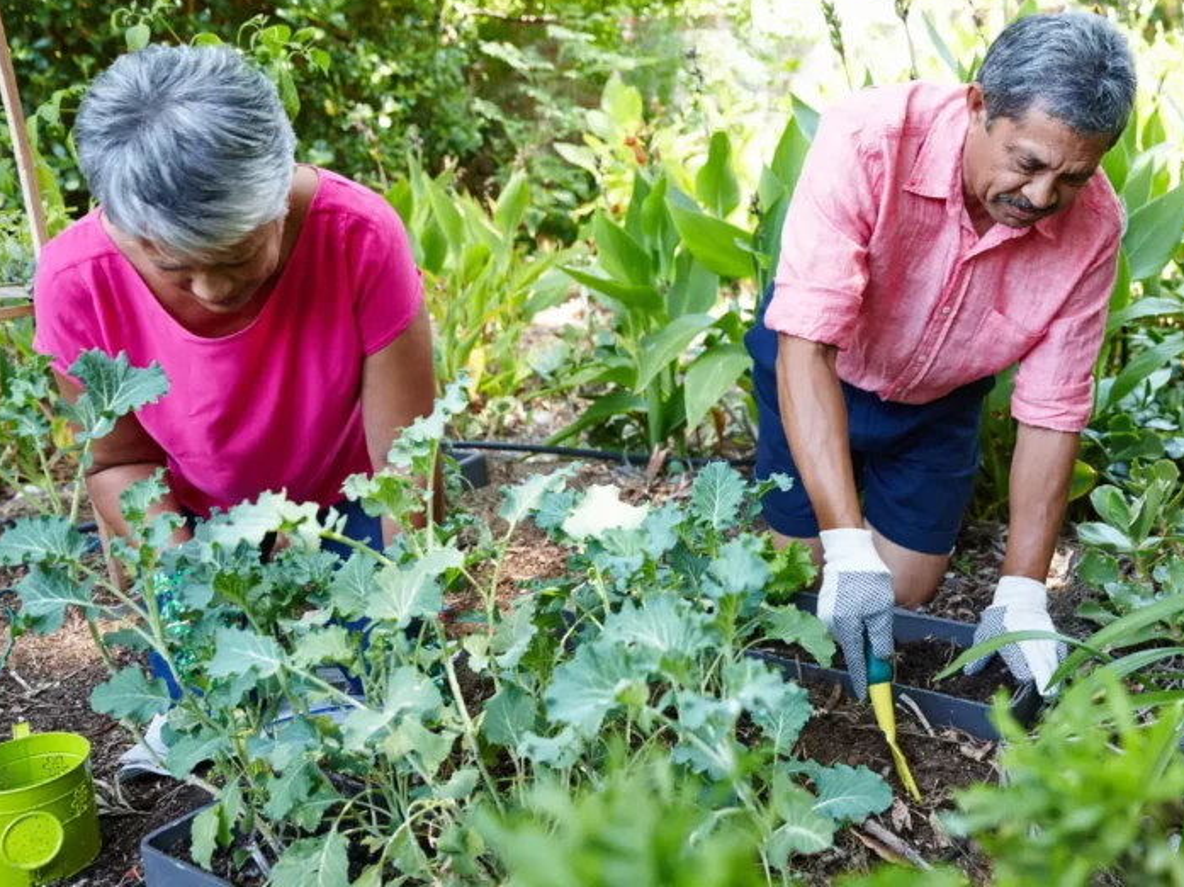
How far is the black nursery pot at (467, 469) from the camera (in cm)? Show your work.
Opposite edges: (469, 449), (469, 488)
Actual size: about 9.8 cm
Size in pixels = 488 - 449 = 39 px
Focal length: about 1090 px
Distance from the camera = focal length * actual size / size in pixels = 1090 * 9.8 / 39 = 273.9 cm
